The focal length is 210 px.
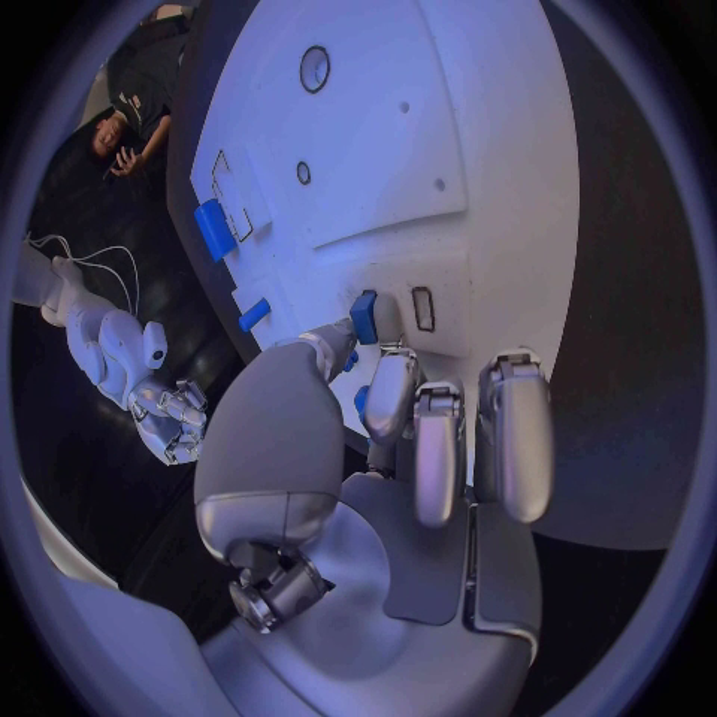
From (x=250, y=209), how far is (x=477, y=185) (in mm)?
165

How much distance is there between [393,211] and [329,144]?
0.05 meters

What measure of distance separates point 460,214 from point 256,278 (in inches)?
9.23

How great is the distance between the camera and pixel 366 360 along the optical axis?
0.619 ft

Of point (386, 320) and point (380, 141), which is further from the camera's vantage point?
point (386, 320)

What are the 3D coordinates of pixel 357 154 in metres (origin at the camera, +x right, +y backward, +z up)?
(-0.002, -0.082, 0.082)

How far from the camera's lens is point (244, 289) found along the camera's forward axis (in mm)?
237

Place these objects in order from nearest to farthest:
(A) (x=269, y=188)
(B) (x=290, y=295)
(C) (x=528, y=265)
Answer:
(C) (x=528, y=265), (A) (x=269, y=188), (B) (x=290, y=295)

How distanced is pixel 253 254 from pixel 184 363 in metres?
1.13

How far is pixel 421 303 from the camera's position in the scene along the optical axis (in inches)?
4.36

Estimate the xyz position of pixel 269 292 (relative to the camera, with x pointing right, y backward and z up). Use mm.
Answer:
(-100, -205, 59)

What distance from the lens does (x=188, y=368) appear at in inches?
36.21

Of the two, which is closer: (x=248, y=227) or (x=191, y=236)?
(x=248, y=227)

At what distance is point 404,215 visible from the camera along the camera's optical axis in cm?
8.8

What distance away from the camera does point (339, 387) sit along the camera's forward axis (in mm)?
255

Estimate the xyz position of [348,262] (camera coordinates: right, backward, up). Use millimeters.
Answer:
(-9, -130, 52)

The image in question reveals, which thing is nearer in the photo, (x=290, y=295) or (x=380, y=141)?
(x=380, y=141)

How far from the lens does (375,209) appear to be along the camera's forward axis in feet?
0.31

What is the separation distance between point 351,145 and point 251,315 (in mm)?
176

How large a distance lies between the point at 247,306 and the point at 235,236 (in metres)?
0.09

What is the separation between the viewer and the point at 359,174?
8.8 centimetres

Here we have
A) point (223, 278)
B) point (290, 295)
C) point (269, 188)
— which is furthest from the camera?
point (223, 278)

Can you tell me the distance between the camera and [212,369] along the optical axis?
1037mm
